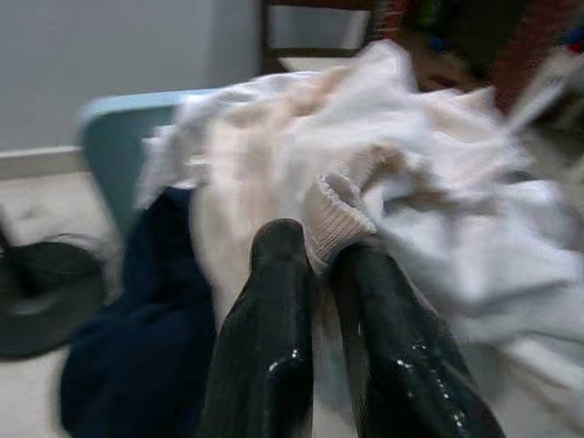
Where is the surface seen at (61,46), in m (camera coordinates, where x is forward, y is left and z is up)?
(0.879, 0.556, 0.422)

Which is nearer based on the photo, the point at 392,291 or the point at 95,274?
the point at 392,291

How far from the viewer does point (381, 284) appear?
0.066m

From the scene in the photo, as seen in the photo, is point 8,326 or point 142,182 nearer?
point 142,182

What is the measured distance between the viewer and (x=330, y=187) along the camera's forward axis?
77 millimetres

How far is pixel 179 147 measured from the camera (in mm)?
316

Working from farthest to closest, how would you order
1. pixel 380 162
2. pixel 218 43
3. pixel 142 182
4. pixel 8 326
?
pixel 218 43
pixel 8 326
pixel 142 182
pixel 380 162

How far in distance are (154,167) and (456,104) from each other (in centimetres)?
24.6

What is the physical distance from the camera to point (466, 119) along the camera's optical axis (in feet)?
0.611

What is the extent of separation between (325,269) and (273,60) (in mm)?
977

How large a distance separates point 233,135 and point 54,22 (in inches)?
35.42

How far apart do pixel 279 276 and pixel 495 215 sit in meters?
0.110

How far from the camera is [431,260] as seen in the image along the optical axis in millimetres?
100

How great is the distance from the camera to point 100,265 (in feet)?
2.943

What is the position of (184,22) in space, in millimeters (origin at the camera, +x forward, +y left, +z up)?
(940, 277, 514)

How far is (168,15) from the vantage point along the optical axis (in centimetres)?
91.6

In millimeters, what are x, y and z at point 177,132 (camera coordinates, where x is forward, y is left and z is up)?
(312, 98, 75)

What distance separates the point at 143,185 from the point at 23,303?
71.0 centimetres

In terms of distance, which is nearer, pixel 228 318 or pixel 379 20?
pixel 228 318

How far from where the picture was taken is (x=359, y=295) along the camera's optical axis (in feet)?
0.220

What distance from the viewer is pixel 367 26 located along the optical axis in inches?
43.96

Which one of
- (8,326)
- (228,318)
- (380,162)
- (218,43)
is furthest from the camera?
(218,43)

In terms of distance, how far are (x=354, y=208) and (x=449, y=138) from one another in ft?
0.361
